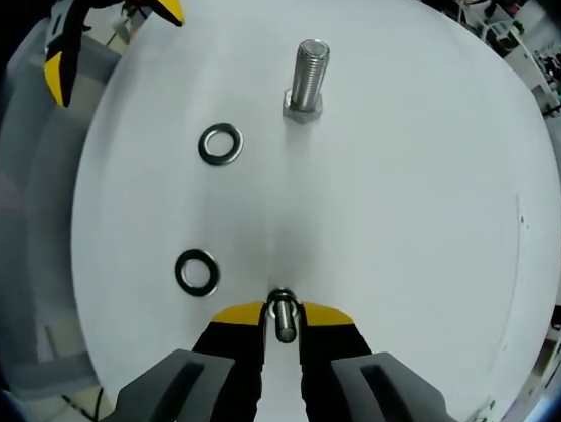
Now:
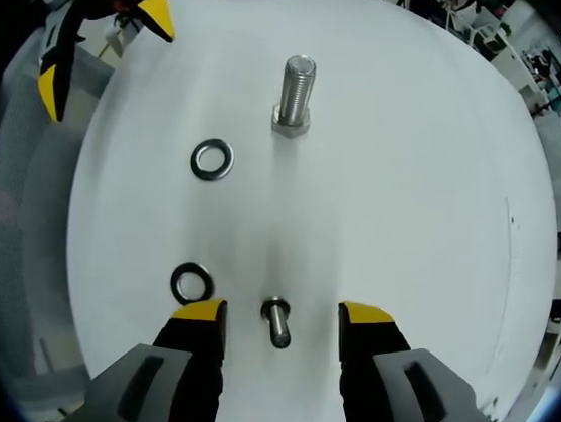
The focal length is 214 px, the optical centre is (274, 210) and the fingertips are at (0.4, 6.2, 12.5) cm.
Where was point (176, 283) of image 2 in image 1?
[181, 270]
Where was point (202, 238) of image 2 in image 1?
[210, 224]
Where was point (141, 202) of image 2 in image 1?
[147, 188]
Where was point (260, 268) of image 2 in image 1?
[268, 257]
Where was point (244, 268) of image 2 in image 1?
[252, 256]
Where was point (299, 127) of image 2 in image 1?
[311, 112]
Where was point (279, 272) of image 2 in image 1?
[287, 262]
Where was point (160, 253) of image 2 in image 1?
[165, 239]
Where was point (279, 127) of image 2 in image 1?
[291, 112]
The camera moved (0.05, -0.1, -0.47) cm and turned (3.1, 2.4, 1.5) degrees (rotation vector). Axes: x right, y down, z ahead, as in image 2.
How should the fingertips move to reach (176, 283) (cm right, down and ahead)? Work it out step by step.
Same point in image 1: (181, 270)
Lens distortion: too large to triangulate
Estimated depth: about 14.3 cm
Right of the camera: about -7.4 cm
Down from the camera: about 5.4 cm
Offset = (right, down, depth) - fingertips = (-7.4, 5.4, 14.3) - (0.4, 6.2, 12.5) = (-7.8, -0.8, 1.8) cm
Would the fingertips close on that exact spot? no
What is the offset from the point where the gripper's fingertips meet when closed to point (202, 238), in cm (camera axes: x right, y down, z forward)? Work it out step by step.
Same point in image 1: (210, 224)
Lens distortion: small
With the camera's turn undone = (210, 224) rotated by (-3.1, -2.4, -1.5) degrees = (200, 238)
Disparity in x = 200 - 202 = -2 px, too small to triangulate
Estimated depth: about 15.1 cm
Right of the camera: about -5.3 cm
Down from the camera: about 2.0 cm
Offset = (right, down, depth) - fingertips = (-5.3, 2.0, 15.1) - (0.4, 6.2, 12.5) = (-5.7, -4.2, 2.6) cm
Would the fingertips close on that exact spot? no
